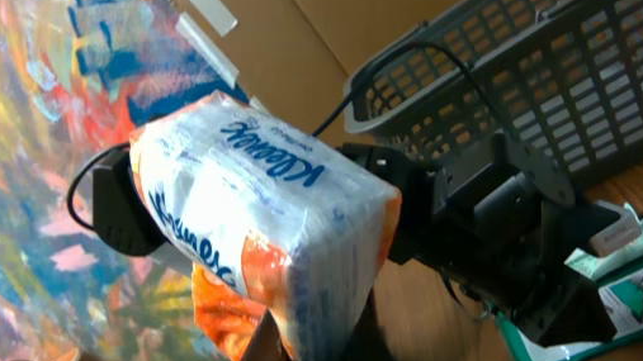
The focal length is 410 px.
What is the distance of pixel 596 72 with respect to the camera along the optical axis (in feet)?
1.65

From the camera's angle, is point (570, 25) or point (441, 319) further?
point (441, 319)

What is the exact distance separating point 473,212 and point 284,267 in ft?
0.89

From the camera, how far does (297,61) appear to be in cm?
93.0

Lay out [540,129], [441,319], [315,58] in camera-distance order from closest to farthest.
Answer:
[540,129], [441,319], [315,58]

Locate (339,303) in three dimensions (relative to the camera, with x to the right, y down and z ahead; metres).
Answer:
(0.003, 0.022, 0.073)

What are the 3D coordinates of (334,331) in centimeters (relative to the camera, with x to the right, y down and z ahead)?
(0.2, 2.7, 7.4)

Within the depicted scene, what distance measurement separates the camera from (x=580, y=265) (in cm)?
48.9

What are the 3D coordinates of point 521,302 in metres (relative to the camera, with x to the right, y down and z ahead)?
(0.166, 0.101, 0.344)

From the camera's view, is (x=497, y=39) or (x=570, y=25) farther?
(x=497, y=39)

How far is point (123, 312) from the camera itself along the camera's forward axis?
52.32 inches

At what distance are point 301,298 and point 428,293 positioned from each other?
0.62 m

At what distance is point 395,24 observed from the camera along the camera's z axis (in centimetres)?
87.7

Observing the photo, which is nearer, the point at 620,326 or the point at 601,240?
the point at 601,240

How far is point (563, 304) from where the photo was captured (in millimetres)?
324

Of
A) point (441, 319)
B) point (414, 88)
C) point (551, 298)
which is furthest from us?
point (414, 88)

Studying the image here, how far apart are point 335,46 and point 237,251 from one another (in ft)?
2.93

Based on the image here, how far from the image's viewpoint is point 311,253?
67 millimetres

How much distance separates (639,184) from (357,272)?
25.08 inches

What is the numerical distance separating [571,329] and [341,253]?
371 millimetres

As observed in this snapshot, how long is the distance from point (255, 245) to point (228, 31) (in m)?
0.92

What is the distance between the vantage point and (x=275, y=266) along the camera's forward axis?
0.219 ft

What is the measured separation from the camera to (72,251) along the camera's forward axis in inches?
47.92
